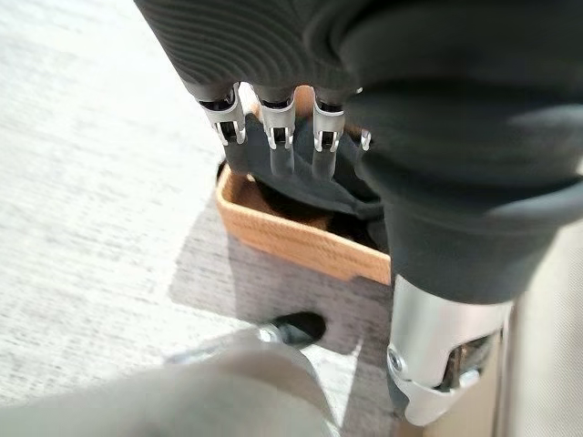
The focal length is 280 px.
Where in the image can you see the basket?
(301, 241)

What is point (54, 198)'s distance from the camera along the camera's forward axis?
1.965ft

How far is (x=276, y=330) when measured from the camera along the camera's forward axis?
53.4 cm

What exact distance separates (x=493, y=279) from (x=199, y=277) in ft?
1.92

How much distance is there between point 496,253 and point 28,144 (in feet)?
2.91

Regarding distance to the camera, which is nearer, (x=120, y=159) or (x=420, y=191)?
(x=420, y=191)

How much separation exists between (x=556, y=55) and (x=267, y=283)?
0.58 meters

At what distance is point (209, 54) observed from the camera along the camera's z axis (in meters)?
0.07

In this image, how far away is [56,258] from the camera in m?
0.56

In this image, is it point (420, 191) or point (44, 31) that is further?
point (44, 31)

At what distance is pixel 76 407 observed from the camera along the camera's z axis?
0.243 feet

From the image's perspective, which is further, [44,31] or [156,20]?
[44,31]

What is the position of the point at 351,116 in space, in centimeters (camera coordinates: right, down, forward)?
(1.1, -2.6, 6.1)

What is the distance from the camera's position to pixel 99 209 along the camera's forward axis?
1.983 feet

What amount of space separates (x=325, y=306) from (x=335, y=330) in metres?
0.05

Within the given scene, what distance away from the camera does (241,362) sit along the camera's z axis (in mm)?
111

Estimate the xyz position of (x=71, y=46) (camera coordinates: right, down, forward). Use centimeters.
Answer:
(-59.0, -49.4, 73.0)

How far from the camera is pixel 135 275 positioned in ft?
1.87
